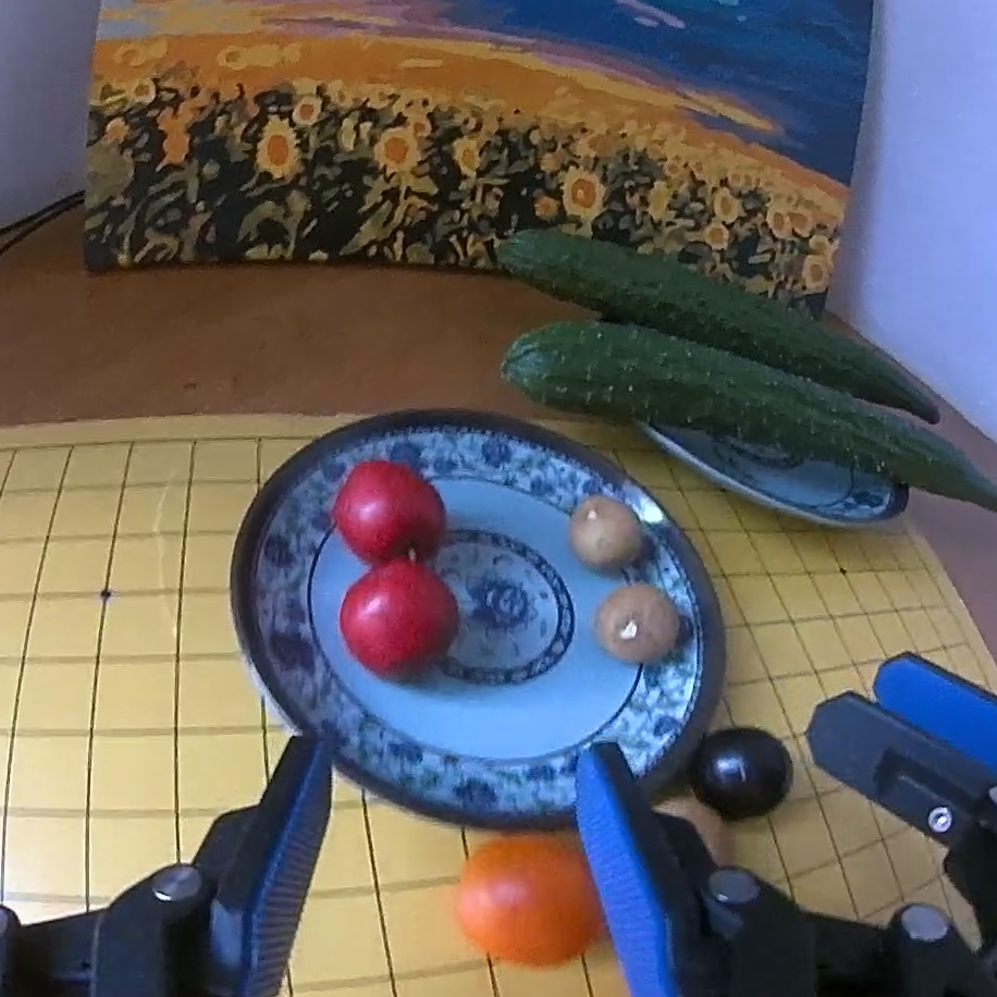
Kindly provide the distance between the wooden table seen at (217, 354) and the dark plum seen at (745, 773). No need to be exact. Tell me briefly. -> Close to 26 centimetres.
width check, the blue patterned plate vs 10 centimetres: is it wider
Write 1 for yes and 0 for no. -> 1
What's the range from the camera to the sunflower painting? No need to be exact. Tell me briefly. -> Estimated at 28 centimetres.
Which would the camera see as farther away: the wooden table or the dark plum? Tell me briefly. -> Probably the wooden table.
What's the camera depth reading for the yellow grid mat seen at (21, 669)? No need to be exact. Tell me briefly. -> About 16 centimetres.
